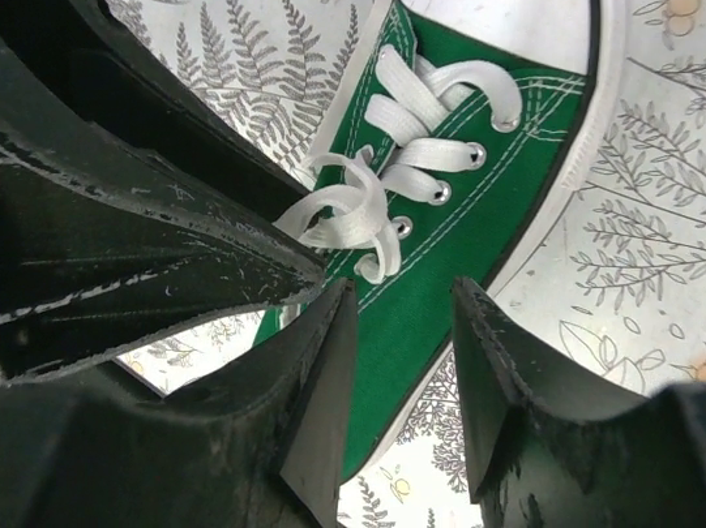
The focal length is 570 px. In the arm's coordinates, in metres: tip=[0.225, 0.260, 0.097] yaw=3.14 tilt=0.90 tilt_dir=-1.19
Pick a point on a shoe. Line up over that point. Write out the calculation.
Shoe: pixel (463, 127)
Going straight down, the gripper lands at: (476, 262)
Error right in the image: about 0.001 m
Error up in the image: about 0.047 m
Image right, in the arm's axes = (cos(yaw), sin(yaw)) = (cos(3.14), sin(3.14)) = (-1.000, 0.002)
Image up, in the arm's axes = (-sin(yaw), cos(yaw)) = (-0.002, -1.000)
Move = error right * image right + error up * image up = 0.001 * (-1.000, 0.002) + 0.047 * (-0.002, -1.000) = (-0.001, -0.047) m
Goal = tip + move = (0.225, 0.260) + (-0.001, -0.047) = (0.224, 0.213) m
Length of the move = sqrt((-0.001)^2 + (-0.047)^2) = 0.047 m
Lined up to begin with (within 0.02 m)? 0.047 >= 0.02, so no
